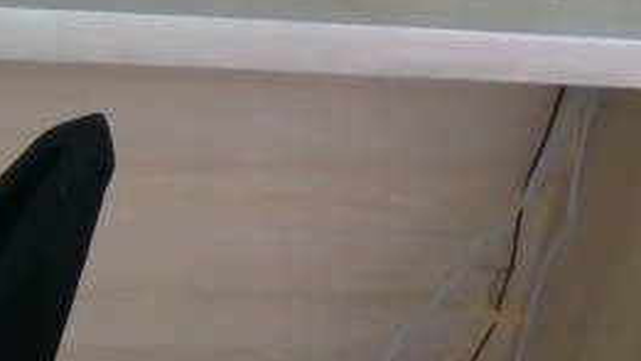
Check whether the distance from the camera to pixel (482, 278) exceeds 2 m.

No

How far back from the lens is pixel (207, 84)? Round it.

It's about 0.79 m away.

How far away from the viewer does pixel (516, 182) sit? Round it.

It's roughly 0.88 m from the lens.

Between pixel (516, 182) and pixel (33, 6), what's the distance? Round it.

Around 0.70 m.

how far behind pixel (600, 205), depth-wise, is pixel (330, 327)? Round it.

It's 0.25 m farther away.

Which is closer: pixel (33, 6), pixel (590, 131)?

Pixel (33, 6), I think.

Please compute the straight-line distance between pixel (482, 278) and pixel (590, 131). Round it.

Somewhere around 0.25 m.

